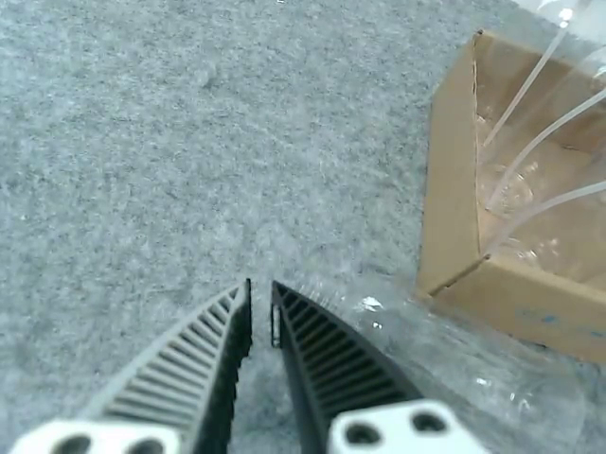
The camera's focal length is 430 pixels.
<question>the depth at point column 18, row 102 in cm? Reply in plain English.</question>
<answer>22 centimetres from the camera.</answer>
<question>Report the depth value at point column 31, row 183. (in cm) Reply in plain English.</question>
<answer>I'd say 20 centimetres.</answer>
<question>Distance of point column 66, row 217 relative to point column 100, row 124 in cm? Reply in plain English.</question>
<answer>It's about 6 centimetres.</answer>
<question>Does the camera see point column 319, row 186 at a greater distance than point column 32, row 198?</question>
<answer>Yes</answer>
